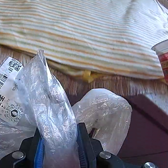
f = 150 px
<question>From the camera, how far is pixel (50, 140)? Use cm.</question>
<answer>approximately 9.6 centimeters</answer>
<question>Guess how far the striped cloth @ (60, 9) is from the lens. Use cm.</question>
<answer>approximately 23.7 centimeters</answer>
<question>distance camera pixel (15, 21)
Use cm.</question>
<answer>approximately 18.7 centimeters</answer>
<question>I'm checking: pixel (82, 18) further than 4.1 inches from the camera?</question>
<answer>yes</answer>
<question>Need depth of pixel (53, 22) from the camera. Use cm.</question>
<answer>approximately 21.0 centimeters</answer>
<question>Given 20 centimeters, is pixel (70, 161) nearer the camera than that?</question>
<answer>yes</answer>
